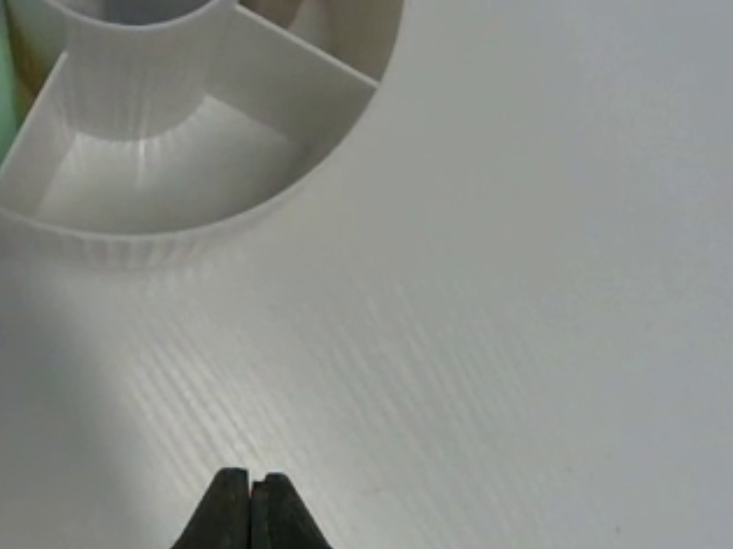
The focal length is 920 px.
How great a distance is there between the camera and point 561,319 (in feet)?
1.151

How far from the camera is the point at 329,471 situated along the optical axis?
0.319m

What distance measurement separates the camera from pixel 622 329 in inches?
14.06

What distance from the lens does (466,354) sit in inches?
13.33

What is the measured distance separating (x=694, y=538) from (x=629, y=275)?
0.339 feet

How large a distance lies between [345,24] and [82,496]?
0.564 ft

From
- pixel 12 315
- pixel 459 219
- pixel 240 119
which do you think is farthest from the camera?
pixel 459 219

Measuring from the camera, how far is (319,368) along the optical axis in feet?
1.060

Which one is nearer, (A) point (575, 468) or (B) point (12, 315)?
(B) point (12, 315)

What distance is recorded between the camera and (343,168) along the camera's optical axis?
0.335 metres

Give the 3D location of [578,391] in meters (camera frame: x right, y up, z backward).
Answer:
(0.078, -0.044, -0.349)

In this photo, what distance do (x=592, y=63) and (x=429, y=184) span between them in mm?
82

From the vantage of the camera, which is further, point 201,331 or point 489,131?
point 489,131

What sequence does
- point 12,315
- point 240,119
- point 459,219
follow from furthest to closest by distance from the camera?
point 459,219
point 240,119
point 12,315

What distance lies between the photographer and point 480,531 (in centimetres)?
33.2

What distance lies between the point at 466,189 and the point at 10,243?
0.164 metres

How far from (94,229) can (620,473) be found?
0.213 metres

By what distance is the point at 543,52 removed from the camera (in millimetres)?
362

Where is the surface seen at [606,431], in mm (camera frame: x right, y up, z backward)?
(89, -59, -350)

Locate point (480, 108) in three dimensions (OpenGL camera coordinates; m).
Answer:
(0.041, 0.061, -0.352)

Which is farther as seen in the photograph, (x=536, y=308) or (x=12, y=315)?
(x=536, y=308)

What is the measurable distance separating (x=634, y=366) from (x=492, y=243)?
0.073 metres

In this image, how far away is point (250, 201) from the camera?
32.3 centimetres
